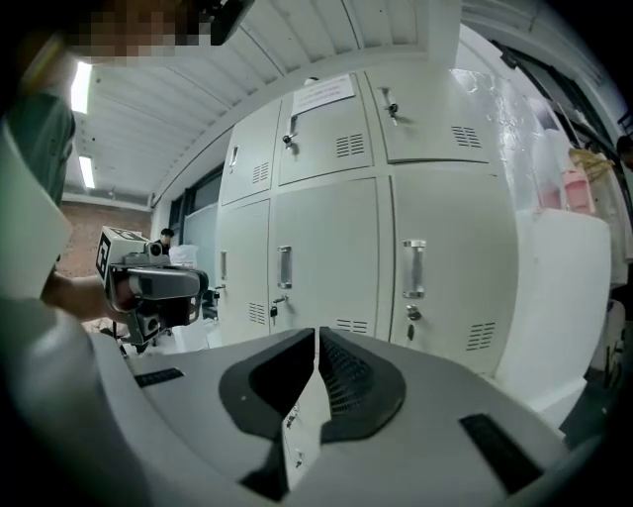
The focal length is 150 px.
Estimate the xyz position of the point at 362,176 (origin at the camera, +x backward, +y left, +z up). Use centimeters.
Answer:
(-30.3, -10.0, 17.1)

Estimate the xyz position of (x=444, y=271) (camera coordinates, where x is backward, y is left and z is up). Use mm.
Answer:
(-232, -242, -34)

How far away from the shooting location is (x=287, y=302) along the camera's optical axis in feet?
1.215

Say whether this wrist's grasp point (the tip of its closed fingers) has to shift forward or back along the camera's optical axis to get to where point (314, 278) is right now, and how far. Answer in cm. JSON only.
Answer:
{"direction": "forward", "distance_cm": 23.7}

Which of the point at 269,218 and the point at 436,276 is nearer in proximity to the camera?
the point at 436,276

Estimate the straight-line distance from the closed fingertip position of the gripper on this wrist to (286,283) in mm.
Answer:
278

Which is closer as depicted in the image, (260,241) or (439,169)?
(439,169)

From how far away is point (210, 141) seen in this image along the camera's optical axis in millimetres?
1355

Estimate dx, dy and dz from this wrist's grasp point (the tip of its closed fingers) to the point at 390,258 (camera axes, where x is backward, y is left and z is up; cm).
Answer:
(-17.0, -15.0, 4.3)

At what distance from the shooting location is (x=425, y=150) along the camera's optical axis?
0.794 feet

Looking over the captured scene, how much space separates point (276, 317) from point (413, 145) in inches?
21.47

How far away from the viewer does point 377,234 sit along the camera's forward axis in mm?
289

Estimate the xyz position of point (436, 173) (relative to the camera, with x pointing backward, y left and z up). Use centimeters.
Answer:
(-23.6, -24.4, 16.4)

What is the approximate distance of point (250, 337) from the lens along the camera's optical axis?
43.6 cm

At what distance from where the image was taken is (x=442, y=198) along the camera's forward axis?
23.3cm

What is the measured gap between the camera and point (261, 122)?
1.485 feet

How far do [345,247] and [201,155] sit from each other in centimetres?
247.0

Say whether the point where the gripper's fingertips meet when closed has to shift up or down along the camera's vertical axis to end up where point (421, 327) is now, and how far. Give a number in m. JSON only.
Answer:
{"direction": "down", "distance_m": 0.093}

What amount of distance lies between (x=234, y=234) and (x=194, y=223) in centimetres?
240.4

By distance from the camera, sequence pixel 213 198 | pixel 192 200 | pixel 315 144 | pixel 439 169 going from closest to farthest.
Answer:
pixel 439 169
pixel 315 144
pixel 213 198
pixel 192 200

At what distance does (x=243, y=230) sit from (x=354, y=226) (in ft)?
1.145

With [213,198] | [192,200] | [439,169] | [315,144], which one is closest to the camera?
[439,169]

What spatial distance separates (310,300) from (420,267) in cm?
24.9

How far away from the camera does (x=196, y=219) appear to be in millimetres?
2027

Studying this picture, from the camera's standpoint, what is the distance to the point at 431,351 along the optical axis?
0.750 ft

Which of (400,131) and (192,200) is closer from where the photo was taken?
(400,131)

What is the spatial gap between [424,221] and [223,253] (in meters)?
0.612
